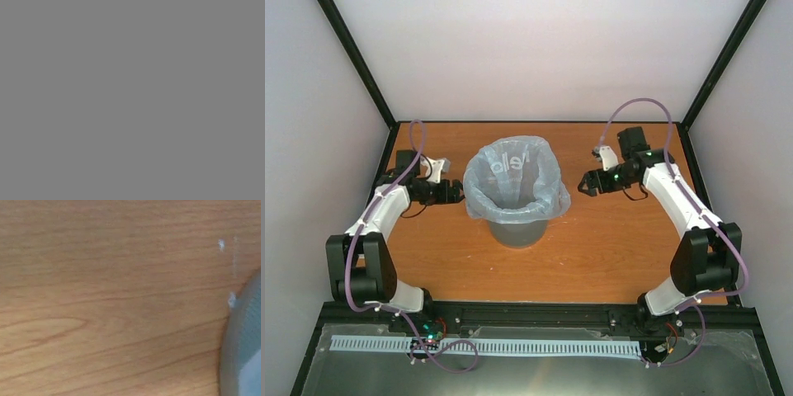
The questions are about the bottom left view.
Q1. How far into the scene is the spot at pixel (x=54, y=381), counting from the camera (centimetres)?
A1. 20 centimetres

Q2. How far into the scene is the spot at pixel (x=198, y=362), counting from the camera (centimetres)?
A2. 23 centimetres

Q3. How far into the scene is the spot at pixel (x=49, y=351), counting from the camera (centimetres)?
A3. 20 centimetres

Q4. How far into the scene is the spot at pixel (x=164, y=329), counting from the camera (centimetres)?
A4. 22 centimetres

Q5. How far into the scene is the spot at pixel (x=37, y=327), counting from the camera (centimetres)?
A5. 20 centimetres

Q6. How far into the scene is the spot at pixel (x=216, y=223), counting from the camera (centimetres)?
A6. 24 centimetres

